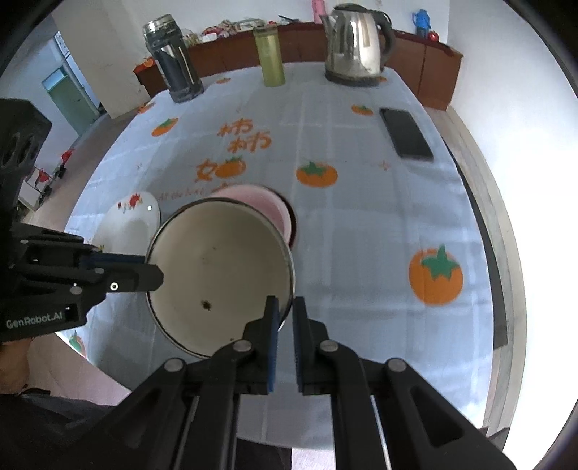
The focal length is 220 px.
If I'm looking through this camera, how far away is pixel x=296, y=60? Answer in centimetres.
Depth: 160.9 centimetres.
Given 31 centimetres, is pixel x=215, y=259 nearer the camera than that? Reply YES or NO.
YES.
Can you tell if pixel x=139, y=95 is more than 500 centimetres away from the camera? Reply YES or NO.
NO.
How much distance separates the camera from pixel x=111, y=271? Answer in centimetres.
I'd estimate 10.2 centimetres.
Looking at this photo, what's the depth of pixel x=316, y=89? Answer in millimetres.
About 460 millimetres.
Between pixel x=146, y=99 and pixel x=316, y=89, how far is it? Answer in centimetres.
Somewhere around 356.5 centimetres.
